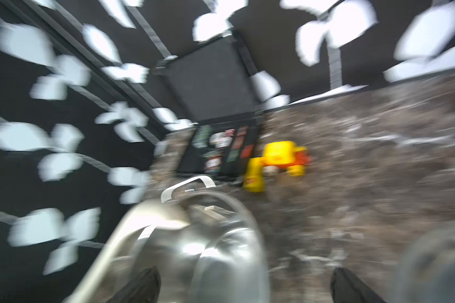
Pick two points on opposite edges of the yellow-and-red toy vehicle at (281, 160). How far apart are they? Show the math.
Real span ≈ 16.1 cm
Edge pixels: (244, 175), (306, 151)
Apparent span = √((306 - 244)² + (175 - 151)²) = 66 px
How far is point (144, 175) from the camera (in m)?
0.804
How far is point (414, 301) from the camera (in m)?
0.248
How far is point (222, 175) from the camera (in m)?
0.505
